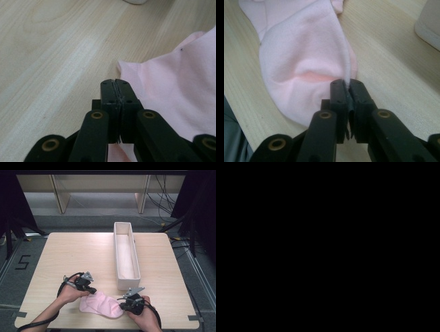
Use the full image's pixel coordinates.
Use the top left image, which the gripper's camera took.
**Question:** Which is the more faraway one, the spot at pixel <75, 14> or the spot at pixel <185, 115>? Answer in a sentence.
**Answer:** When the spot at pixel <75, 14> and the spot at pixel <185, 115> are compared by camera distance, the farther is the spot at pixel <75, 14>.

**Question:** Between the pink cloth at pixel <181, 87> and the spot at pixel <161, 53>, what's closest to the camera? Answer in a sentence.
**Answer:** Measured from the camera, the closer of the pink cloth at pixel <181, 87> and the spot at pixel <161, 53> is the pink cloth at pixel <181, 87>.

**Question:** Which is at less depth: the spot at pixel <129, 21> or the spot at pixel <167, 66>? Answer in a sentence.
**Answer:** Depth-wise, of the spot at pixel <129, 21> and the spot at pixel <167, 66>, the nearer is the spot at pixel <167, 66>.

